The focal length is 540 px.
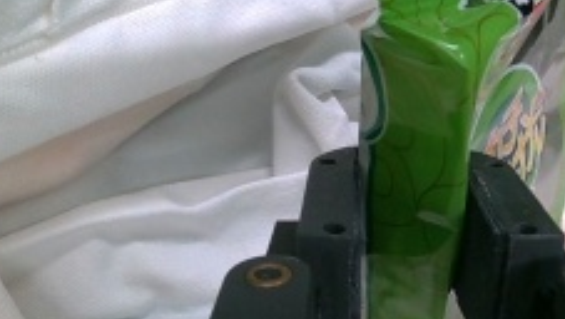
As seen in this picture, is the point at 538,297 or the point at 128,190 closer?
the point at 538,297

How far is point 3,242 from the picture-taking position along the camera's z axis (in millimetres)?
151

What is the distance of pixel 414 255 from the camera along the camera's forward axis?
95mm

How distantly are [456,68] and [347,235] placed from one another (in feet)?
0.098

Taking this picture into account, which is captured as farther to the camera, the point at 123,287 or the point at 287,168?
the point at 287,168

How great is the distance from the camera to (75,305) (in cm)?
15.5

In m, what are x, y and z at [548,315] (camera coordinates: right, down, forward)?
(0.039, 0.023, 0.073)

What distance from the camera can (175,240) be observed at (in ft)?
0.552

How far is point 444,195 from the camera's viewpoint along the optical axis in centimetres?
8.8

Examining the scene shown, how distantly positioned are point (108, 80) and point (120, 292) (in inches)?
2.37

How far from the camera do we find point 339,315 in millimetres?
80

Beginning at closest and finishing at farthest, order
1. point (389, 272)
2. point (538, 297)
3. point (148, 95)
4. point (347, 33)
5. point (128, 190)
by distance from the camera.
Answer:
point (538, 297), point (389, 272), point (148, 95), point (128, 190), point (347, 33)

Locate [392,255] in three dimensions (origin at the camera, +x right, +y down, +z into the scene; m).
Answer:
(0.020, 0.018, 0.098)

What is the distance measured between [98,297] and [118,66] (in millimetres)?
64

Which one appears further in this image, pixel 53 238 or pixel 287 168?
pixel 287 168

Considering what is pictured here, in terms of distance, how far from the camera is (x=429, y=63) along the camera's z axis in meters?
0.080

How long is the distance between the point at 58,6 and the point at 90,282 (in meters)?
0.076

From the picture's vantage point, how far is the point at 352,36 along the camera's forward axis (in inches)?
8.11

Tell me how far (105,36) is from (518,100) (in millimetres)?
98

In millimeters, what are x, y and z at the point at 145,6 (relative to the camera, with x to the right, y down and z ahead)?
(-33, -37, 142)

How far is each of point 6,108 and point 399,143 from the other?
82 mm

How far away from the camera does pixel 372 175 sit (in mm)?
94

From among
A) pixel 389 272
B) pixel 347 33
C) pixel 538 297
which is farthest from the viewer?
pixel 347 33
